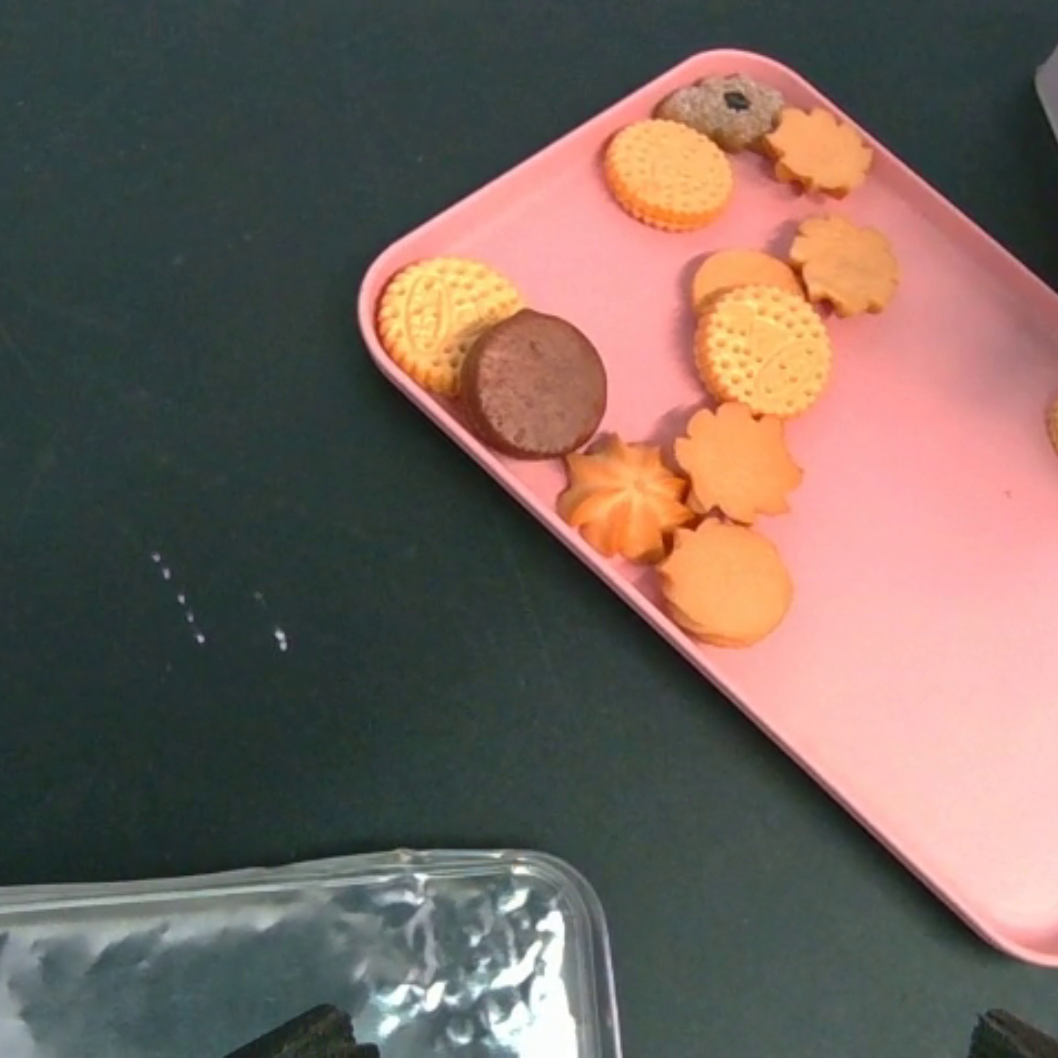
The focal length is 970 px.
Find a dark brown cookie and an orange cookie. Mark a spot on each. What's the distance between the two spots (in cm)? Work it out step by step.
Dark brown cookie: pixel (534, 385), depth ≈ 28.6 cm
Orange cookie: pixel (665, 163), depth ≈ 35.2 cm
Offset across the image ≈ 9.9 cm
Depth offset = 35.2 − 28.6 = 6.6 cm
Total distance = √(offset across the image² + depth offset²) = √(9.9² + 6.6²) = 11.9 cm
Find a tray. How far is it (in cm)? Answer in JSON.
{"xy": [985, 685], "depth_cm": 31.3}
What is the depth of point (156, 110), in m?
0.32
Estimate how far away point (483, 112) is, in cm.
35.7
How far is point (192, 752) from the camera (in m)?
0.25
